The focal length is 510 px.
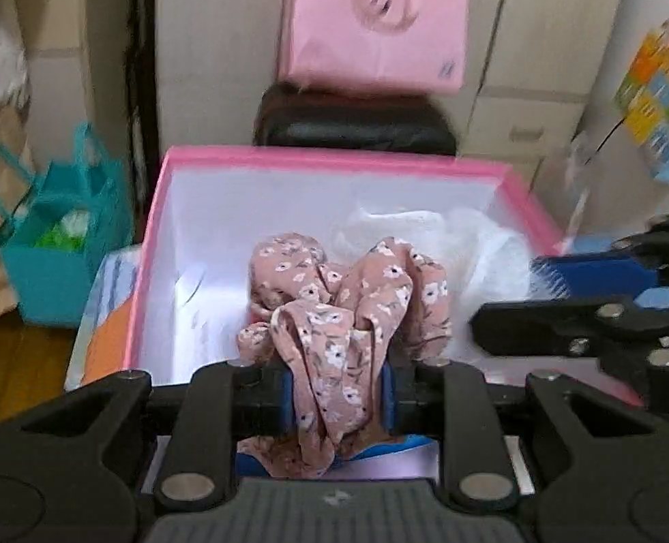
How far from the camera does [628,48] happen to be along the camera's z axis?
0.999 metres

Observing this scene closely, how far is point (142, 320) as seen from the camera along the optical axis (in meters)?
0.190

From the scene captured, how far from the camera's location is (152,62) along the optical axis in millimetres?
952

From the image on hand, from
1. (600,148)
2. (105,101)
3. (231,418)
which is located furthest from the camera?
(600,148)

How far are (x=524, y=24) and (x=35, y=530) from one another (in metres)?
1.188

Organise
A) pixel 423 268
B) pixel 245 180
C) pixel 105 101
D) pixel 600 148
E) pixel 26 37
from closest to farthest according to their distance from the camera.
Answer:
pixel 423 268 → pixel 245 180 → pixel 26 37 → pixel 105 101 → pixel 600 148

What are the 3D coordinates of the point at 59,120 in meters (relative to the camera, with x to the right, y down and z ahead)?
(-0.633, -0.332, 1.011)

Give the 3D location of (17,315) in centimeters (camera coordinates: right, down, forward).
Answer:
(-76.0, 12.2, 105.5)

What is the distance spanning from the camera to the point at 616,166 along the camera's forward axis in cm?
110.9

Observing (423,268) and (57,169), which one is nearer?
(423,268)

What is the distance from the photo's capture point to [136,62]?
38.54 inches

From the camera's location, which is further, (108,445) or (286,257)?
(286,257)

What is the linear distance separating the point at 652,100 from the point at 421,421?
1026mm

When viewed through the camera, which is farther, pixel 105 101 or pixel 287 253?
pixel 105 101

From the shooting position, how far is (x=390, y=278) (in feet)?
0.487

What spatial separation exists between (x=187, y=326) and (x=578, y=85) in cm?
119.9

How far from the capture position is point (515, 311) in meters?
0.144

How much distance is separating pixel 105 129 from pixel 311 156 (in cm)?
100.1

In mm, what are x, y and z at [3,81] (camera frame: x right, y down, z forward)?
(-686, -374, 834)

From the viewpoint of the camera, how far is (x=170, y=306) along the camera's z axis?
0.919 ft

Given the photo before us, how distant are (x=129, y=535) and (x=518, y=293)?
140mm

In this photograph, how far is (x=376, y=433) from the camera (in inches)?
4.90

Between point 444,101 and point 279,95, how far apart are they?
0.401 m
